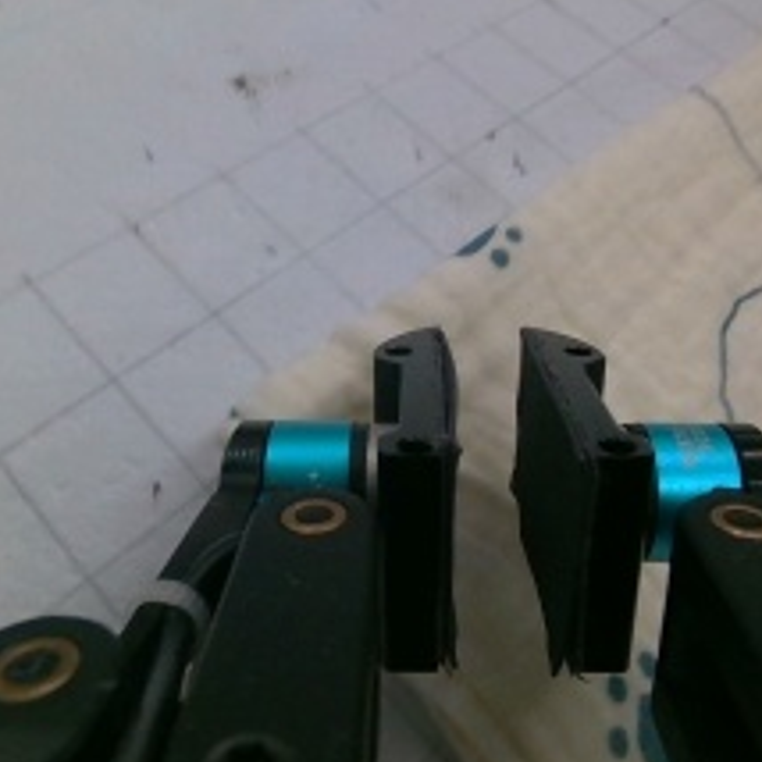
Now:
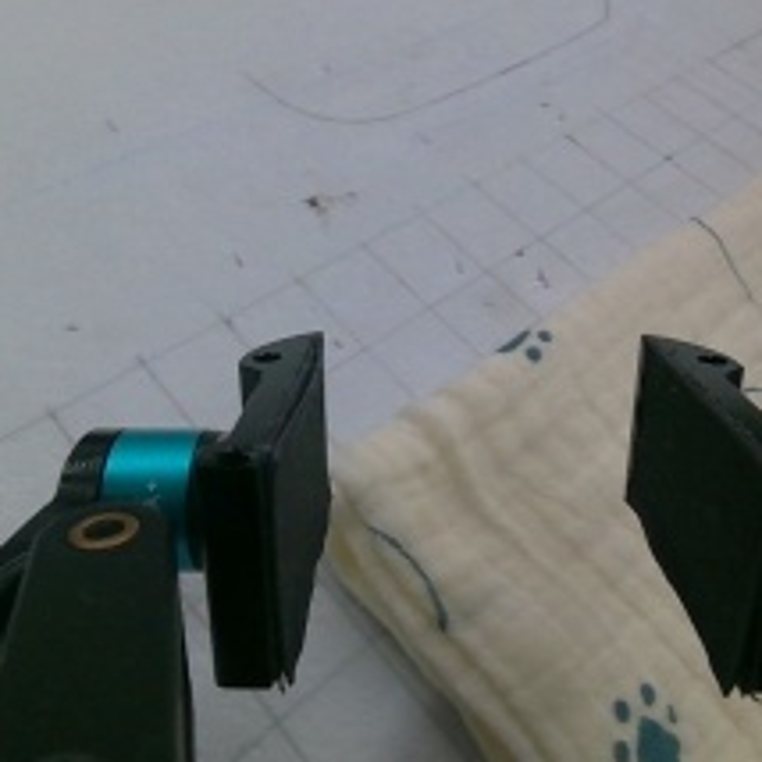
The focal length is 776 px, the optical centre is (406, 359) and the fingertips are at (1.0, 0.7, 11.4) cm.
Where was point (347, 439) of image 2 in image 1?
[273, 369]
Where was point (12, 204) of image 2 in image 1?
out of view
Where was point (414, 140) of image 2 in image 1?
[363, 7]
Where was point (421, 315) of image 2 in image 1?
[373, 212]
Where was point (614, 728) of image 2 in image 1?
[607, 711]
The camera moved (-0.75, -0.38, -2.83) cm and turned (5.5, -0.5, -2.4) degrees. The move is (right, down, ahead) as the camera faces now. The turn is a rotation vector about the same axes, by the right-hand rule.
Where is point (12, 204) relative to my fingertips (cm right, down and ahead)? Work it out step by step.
Match in image 1: out of view, so can't triangulate
Estimated depth ≈ 17.7 cm
Right of the camera = (x - centre x) × depth / focal length = (12 - 406) × 17.7 / 776 = -9.0 cm
Down from the camera = (y - centre y) × depth / focal length = (204 - 359) × 17.7 / 776 = -3.5 cm
From the fingertips = (right, down, depth) - fingertips = (-9.0, -3.5, 17.7) - (1.0, 0.7, 11.4) = (-10.0, -4.2, 6.3) cm
Between the fingers? no
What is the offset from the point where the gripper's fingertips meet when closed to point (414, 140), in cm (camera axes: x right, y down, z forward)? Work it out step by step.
Match in image 1: (363, 7)
Lens distortion: small
Corrected for the turn = (363, 7) rotated by (-5.5, 0.5, 2.4) degrees = (384, 92)
Disparity in y = 92 - 140 = -48 px
Pixels from centre = 92 - 359 = -267 px
Depth = (focal length × move down - pixels from centre × move ahead) / disparity = (776 × (-0.38) - (-267) × (-2.83)) / (-48) = (-294.88 - 755.61) / (-48) = -1050.49 / (-48) = 21.9 cm
Right of the camera = (x - centre x) × depth / focal length = (414 - 406) × 21.9 / 776 = 0.2 cm
Down from the camera = (y - centre y) × depth / focal length = (140 - 359) × 21.9 / 776 = -6.2 cm
From the fingertips = (right, down, depth) - fingertips = (0.2, -6.2, 21.9) - (1.0, 0.7, 11.4) = (-0.8, -6.9, 10.5) cm
Between the fingers? no
